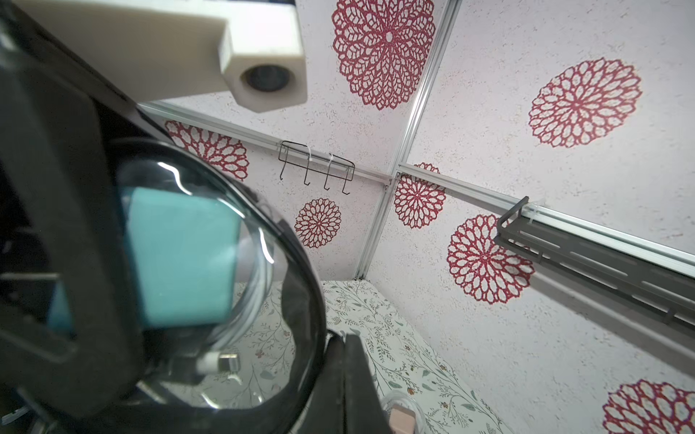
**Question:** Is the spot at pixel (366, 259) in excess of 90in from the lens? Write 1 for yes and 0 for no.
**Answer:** 0

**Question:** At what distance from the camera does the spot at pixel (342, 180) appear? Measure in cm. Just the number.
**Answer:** 80.5

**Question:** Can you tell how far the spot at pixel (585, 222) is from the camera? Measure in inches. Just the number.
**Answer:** 18.0

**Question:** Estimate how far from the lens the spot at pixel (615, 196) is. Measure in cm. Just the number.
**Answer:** 45.0

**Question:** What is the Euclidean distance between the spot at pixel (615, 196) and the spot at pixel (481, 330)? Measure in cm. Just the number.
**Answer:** 38.0

